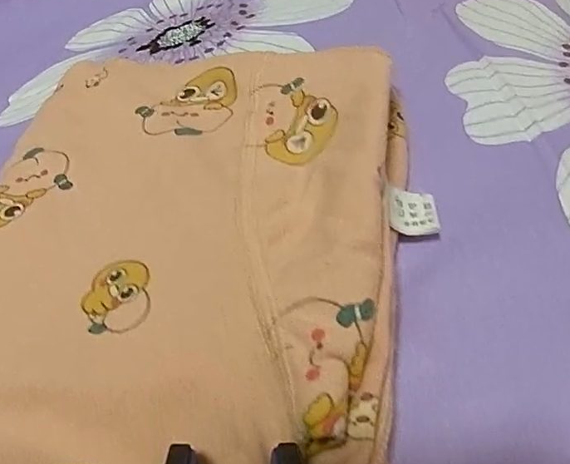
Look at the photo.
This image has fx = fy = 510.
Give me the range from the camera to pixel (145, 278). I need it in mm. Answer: 150 millimeters.
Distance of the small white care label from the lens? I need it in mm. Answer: 179 millimeters.
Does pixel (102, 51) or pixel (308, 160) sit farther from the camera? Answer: Pixel (102, 51).
